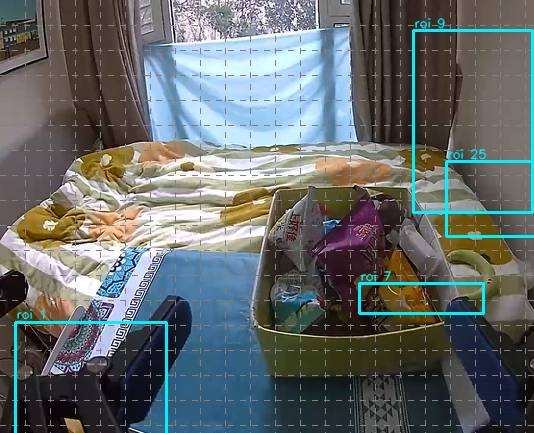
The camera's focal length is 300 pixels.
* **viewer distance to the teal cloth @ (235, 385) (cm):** 37.3
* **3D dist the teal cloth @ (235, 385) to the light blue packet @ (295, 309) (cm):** 14.5
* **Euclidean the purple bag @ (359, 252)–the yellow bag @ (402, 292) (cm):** 7.1
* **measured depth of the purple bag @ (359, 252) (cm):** 33.2
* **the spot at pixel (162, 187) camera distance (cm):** 123.3
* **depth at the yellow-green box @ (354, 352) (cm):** 30.2
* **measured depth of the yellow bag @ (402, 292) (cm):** 32.3
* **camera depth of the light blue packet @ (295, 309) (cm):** 36.1
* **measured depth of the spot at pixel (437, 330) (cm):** 27.5
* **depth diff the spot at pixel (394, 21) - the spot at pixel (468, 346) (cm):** 105.3
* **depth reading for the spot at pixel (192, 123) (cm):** 169.8
